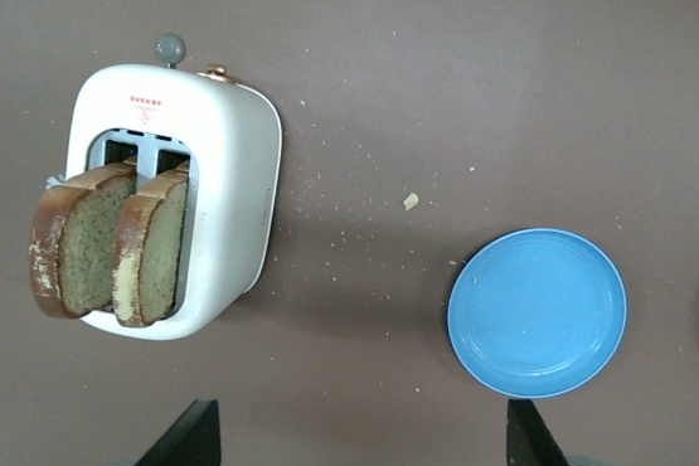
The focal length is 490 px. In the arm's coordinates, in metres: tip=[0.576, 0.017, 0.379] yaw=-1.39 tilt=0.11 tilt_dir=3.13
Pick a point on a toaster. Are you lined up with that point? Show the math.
Toaster: pixel (169, 116)
Spot straight below the gripper: (394, 213)
Gap right in the image ≈ -0.163 m
Gap up in the image ≈ 0.104 m
Image right, in the arm's axes = (cos(yaw), sin(yaw)) = (cos(-1.39), sin(-1.39)) = (0.180, -0.984)
Image up, in the arm's axes = (-sin(yaw), cos(yaw)) = (0.984, 0.180)
Move = gap right × image right + gap up × image up = -0.163 × (0.180, -0.984) + 0.104 × (0.984, 0.180) = (0.073, 0.179) m
New position = tip + move = (0.576, 0.017) + (0.073, 0.179) = (0.649, 0.196) m
Length of the move = √(0.073² + 0.179²) = 0.193 m
Lined up (within 0.02 m)? 0.193 ≥ 0.02, so no
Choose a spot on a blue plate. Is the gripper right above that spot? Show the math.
Blue plate: pixel (538, 301)
Spot straight below the gripper: (394, 213)
Gap right in the image ≈ 0.162 m
Gap up in the image ≈ -0.103 m
Image right, in the arm's axes = (cos(yaw), sin(yaw)) = (cos(-1.39), sin(-1.39)) = (0.180, -0.984)
Image up, in the arm's axes = (-sin(yaw), cos(yaw)) = (0.984, 0.180)
Move = gap right × image right + gap up × image up = 0.162 × (0.180, -0.984) + (-0.103) × (0.984, 0.180) = (-0.072, -0.178) m
New position = tip + move = (0.576, 0.017) + (-0.072, -0.178) = (0.504, -0.161) m
Length of the move = √((-0.072)² + (-0.178)²) = 0.192 m
Lined up (within 0.02 m)? 0.192 ≥ 0.02, so no
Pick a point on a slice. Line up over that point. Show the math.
Slice: pixel (71, 248)
Spot straight below the gripper: (394, 213)
Gap right in the image ≈ -0.211 m
Gap up in the image ≈ 0.017 m (as if seen from straight overhead; perspective puts the point's pixel below the landing spot)
Image right, in the arm's axes = (cos(yaw), sin(yaw)) = (cos(-1.39), sin(-1.39)) = (0.180, -0.984)
Image up, in the arm's axes = (-sin(yaw), cos(yaw)) = (0.984, 0.180)
Move = gap right × image right + gap up × image up = -0.211 × (0.180, -0.984) + 0.017 × (0.984, 0.180) = (-0.021, 0.211) m
New position = tip + move = (0.576, 0.017) + (-0.021, 0.211) = (0.555, 0.228) m
Length of the move = √((-0.021)² + 0.211²) = 0.212 m
Already lined up (within 0.02 m)? 0.212 ≥ 0.02, so no
